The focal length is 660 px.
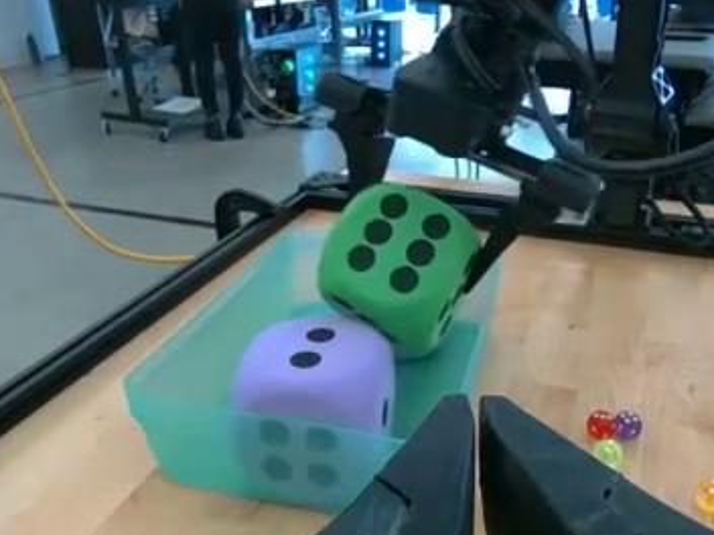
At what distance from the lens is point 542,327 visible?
0.54 metres

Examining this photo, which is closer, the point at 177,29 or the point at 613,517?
the point at 613,517

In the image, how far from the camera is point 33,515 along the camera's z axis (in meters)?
0.37

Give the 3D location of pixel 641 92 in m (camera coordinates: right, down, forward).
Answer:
(0.273, -0.168, 0.615)

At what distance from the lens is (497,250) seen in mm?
400

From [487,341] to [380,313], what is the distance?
0.474 feet

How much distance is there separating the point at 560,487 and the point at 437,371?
410mm

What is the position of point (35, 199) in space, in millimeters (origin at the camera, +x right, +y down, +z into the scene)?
(-1500, -314, 3221)

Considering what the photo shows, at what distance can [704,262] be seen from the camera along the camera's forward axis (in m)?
0.65

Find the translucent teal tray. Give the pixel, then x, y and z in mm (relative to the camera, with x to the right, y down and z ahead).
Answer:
(195, 408), at (-82, 72, 339)

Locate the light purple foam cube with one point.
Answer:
(315, 371)

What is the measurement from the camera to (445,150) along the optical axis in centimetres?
34.1

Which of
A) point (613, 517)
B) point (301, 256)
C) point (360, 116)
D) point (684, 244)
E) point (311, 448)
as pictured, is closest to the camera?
point (613, 517)

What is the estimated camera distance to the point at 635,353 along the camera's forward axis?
0.50 meters

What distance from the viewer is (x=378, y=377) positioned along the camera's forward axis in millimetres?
374

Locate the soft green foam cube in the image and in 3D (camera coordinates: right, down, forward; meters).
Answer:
(396, 268), at (0.025, 0.001, 0.412)

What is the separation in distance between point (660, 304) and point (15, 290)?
2305mm

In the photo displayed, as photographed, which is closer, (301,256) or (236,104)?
(301,256)

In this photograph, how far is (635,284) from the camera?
0.60 metres

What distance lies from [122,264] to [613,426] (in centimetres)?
237.9
